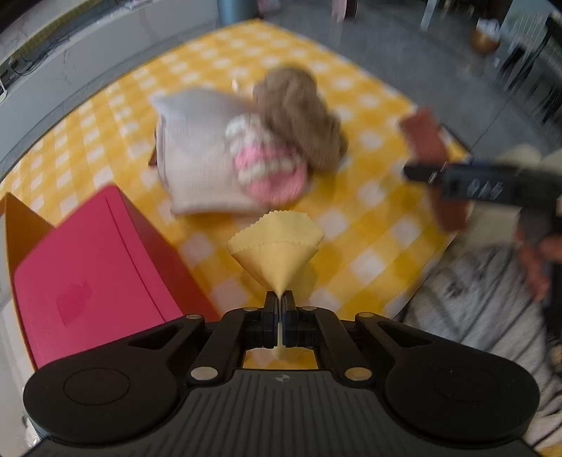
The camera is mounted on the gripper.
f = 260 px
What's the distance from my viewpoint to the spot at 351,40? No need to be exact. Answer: 1.16 m
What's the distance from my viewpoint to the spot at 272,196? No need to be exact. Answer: 0.25 m
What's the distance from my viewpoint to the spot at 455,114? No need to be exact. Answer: 0.96 m
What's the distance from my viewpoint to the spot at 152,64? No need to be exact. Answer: 0.38 m
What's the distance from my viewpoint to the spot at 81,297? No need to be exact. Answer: 0.11 m
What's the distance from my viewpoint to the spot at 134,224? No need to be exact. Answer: 0.13 m
